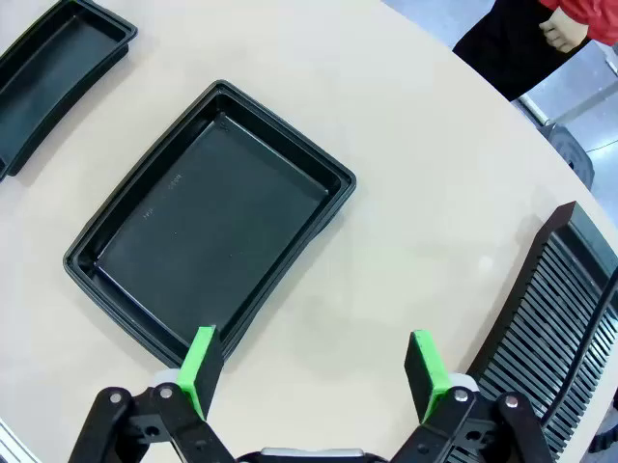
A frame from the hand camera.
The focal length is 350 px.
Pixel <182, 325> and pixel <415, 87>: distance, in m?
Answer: About 0.303 metres
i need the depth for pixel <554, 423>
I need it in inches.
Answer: About 10.1 inches
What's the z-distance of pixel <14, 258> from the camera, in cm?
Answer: About 22.6 centimetres
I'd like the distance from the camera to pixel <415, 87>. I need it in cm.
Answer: About 30.9 centimetres
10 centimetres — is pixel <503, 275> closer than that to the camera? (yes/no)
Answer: No
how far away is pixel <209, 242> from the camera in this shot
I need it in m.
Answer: About 0.257 metres
